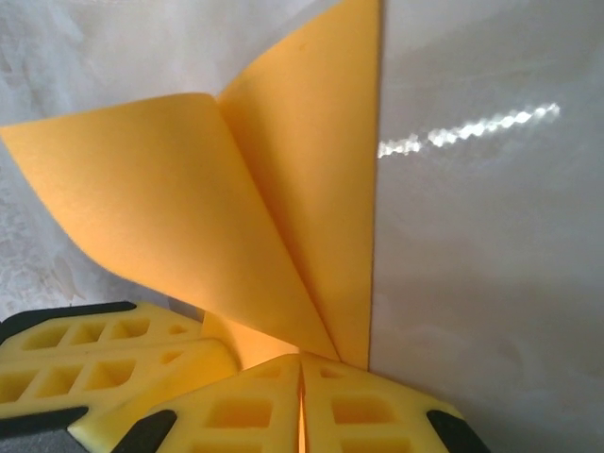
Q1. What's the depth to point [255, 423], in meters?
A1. 0.071 m.

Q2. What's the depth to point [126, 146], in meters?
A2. 0.063 m.

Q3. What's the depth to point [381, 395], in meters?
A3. 0.069 m.

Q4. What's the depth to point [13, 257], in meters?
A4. 0.272 m.

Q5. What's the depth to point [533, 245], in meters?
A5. 0.052 m.

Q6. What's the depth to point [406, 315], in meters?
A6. 0.069 m.

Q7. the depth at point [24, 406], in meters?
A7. 0.082 m.

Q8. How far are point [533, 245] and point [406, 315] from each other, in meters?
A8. 0.026 m.

